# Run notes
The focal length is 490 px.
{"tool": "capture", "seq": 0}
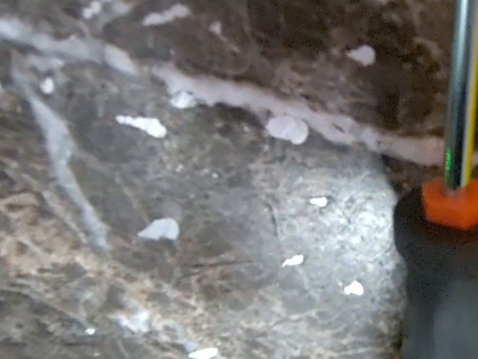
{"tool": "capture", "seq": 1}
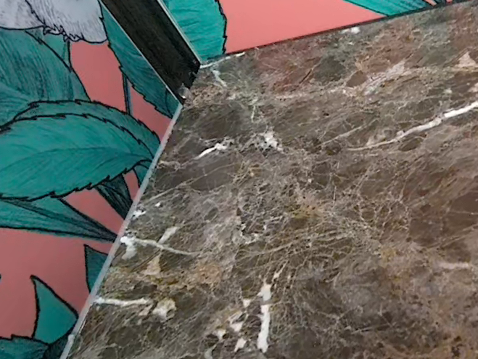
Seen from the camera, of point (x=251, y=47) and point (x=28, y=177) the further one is point (x=251, y=47).
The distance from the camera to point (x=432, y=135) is twelve inches.
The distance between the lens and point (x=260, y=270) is twelve inches.
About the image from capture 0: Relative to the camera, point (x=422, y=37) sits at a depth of three inches.
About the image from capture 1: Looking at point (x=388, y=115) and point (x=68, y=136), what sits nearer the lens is point (x=388, y=115).
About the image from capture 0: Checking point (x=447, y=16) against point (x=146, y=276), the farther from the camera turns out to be point (x=146, y=276).
